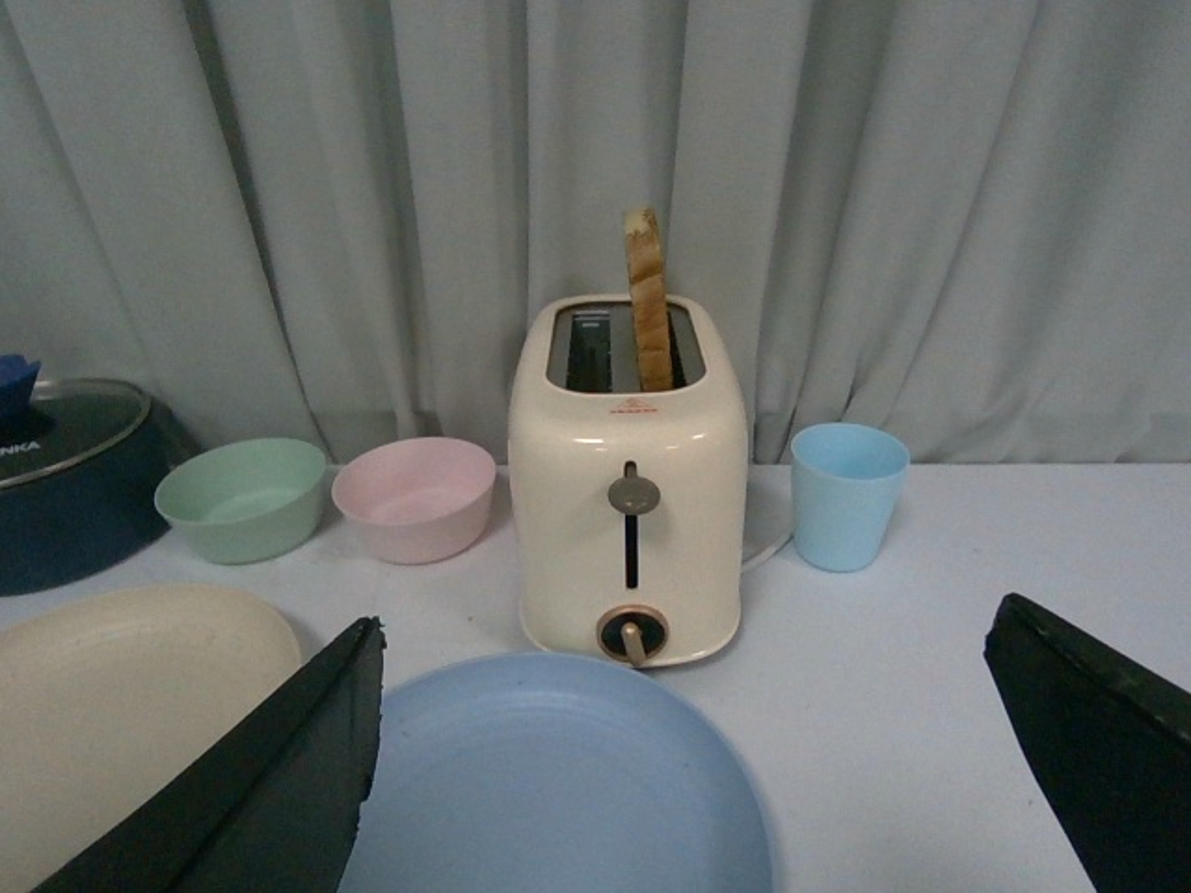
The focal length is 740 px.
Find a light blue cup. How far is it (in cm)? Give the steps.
Location: (845, 482)
Edge pixels: (850, 425), (850, 570)
Size in pixels = 570 - 425 = 145 px
Real size ≈ 9.9 cm
Depth = focal length * real size / size in pixels = 740 * 9.9 / 145 = 50.5 cm
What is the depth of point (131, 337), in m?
0.577
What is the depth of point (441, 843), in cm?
33.9
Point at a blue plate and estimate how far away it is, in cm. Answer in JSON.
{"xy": [551, 773], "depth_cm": 37.0}
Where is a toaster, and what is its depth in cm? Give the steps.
Location: (626, 475)
Edge pixels: (510, 479), (745, 479)
Size in pixels = 745 - 510 = 235 px
Real size ≈ 11.9 cm
Depth = focal length * real size / size in pixels = 740 * 11.9 / 235 = 37.5 cm
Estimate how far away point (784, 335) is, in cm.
55.5
